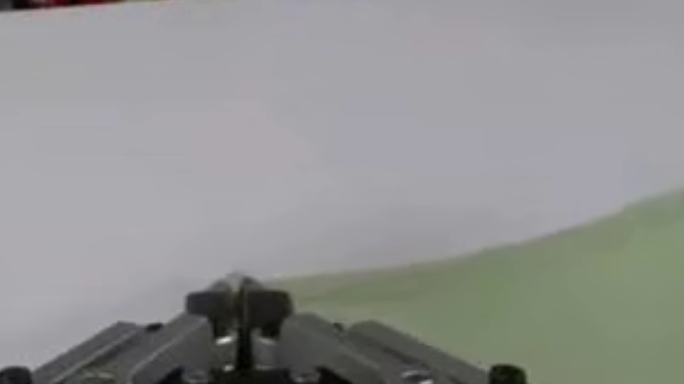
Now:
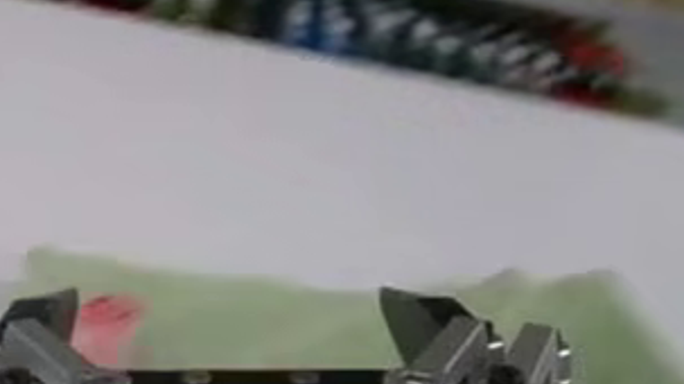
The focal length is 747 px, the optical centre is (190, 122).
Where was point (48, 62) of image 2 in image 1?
[172, 105]
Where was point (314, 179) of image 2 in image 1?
[638, 174]
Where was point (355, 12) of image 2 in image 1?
out of view
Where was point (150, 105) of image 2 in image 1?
[351, 129]
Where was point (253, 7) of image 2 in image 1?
out of view
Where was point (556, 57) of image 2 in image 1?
out of view
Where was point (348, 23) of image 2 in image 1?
out of view
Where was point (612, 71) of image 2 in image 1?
out of view
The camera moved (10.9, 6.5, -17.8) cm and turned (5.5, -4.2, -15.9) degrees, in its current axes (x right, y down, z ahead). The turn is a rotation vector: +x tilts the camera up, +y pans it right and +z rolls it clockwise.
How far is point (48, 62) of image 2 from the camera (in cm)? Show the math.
Match in image 1: (172, 105)
Lens distortion: small
With the camera's turn undone = (172, 105) rotated by (-5.5, 4.2, 15.9) degrees = (222, 179)
Disparity in x = 222 - 48 = 174 px
Pixels from centre = 222 - 190 = 32 px
Depth = (focal length * move right - pixels from centre * move ahead) / disparity = (747 * 10.9 - 32 * (-17.8)) / 174 = (8142.3 - (-569.6)) / 174 = 8711.9 / 174 = 50.1 cm
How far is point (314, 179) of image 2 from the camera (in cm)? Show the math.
Match in image 1: (638, 174)
Lens distortion: small
With the camera's turn undone = (638, 174) rotated by (-5.5, 4.2, 15.9) degrees = (681, 388)
Disparity in x = 681 - 314 = 367 px
Pixels from centre = 681 - 190 = 491 px
Depth = (focal length * move right - pixels from centre * move ahead) / disparity = (747 * 10.9 - 491 * (-17.8)) / 367 = (8142.3 - (-8739.8)) / 367 = 16882.1 / 367 = 46.0 cm
